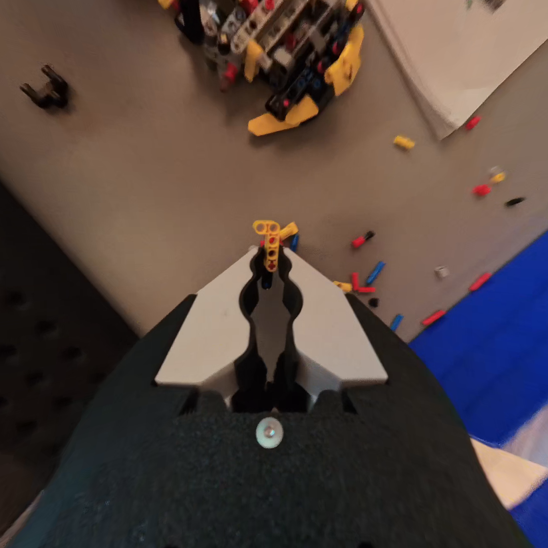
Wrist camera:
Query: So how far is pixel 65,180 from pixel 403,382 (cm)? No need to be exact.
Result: 21 cm.
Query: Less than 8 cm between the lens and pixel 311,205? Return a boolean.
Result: False
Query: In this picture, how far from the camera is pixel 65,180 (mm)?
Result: 147 mm.
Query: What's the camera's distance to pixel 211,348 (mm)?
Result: 73 mm.
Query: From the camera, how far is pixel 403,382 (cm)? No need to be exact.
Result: 6 cm.
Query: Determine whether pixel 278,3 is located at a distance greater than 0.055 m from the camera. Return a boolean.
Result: True
